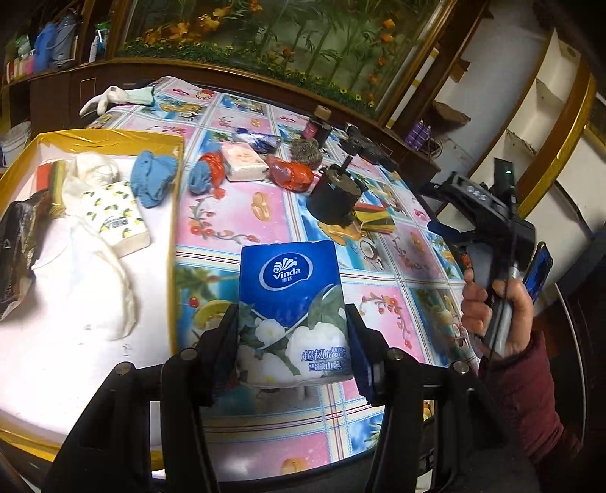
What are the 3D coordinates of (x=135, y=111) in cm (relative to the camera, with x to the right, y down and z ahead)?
(-29.1, -25.7, 30.8)

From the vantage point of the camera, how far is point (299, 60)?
3.399 feet

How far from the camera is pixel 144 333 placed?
0.136 m

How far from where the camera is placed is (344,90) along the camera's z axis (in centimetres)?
120.9

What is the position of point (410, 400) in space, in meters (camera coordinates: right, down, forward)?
(0.035, 0.044, 0.051)

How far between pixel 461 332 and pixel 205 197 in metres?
0.420

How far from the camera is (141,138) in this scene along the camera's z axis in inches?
8.67

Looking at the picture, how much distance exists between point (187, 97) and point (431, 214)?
68.8cm

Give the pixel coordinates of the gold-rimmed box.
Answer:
(176, 212)

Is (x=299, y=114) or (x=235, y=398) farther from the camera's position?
(x=299, y=114)

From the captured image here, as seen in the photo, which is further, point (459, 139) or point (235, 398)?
point (459, 139)

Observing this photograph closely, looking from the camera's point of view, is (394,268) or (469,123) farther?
(469,123)

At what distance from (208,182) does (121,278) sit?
0.512 ft

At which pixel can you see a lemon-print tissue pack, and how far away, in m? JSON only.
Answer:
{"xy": [117, 216], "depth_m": 0.154}

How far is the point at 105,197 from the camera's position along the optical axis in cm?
15.6

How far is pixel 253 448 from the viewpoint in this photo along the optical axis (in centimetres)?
11.6

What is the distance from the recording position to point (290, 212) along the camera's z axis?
297 millimetres

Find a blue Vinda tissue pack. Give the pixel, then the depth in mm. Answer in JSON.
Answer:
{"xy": [292, 303], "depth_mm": 102}

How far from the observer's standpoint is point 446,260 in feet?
1.341

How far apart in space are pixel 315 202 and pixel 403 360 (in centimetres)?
25.2

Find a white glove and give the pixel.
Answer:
(110, 96)

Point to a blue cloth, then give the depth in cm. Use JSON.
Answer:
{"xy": [153, 178], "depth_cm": 18.5}
